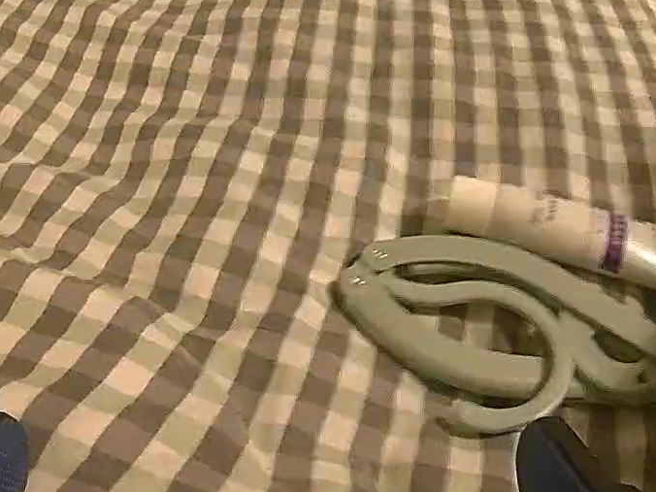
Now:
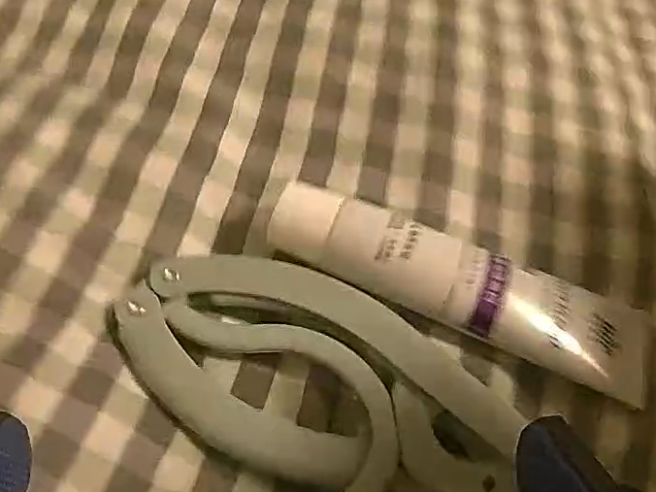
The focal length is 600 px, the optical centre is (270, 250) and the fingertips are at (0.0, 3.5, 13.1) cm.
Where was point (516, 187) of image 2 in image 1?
[615, 166]
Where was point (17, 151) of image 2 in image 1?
[226, 176]
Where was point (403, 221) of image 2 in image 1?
[543, 195]
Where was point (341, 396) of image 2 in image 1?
[520, 330]
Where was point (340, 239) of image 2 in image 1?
[502, 211]
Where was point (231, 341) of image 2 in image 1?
[433, 297]
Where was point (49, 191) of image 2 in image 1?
[263, 204]
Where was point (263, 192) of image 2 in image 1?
[429, 191]
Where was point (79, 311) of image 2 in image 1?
[309, 289]
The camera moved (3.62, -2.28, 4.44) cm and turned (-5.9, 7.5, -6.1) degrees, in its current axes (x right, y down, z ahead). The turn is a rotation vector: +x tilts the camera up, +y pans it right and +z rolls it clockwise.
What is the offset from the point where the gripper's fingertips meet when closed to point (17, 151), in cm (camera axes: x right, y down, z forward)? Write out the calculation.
Same point in image 1: (226, 176)
Lens distortion: too large to triangulate
Depth ≈ 16.9 cm
Right of the camera ≈ -7.7 cm
Down from the camera ≈ -3.0 cm
Offset = (right, down, depth) - fingertips = (-7.7, -3.0, 16.9) - (0.0, 3.5, 13.1) = (-7.7, -6.5, 3.8) cm
Is that point where the fingertips would close? no
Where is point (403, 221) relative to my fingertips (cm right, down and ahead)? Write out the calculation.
Same point in image 1: (543, 195)
Lens distortion: too large to triangulate
Depth ≈ 15.6 cm
Right of the camera = (x - centre x) * depth / focal length = (403 - 270) * 15.6 / 600 = 3.5 cm
Down from the camera = (y - centre y) * depth / focal length = (221 - 250) * 15.6 / 600 = -0.8 cm
Offset = (right, down, depth) - fingertips = (3.5, -0.8, 15.6) - (0.0, 3.5, 13.1) = (3.5, -4.3, 2.5) cm
Is that point where the fingertips would close? no
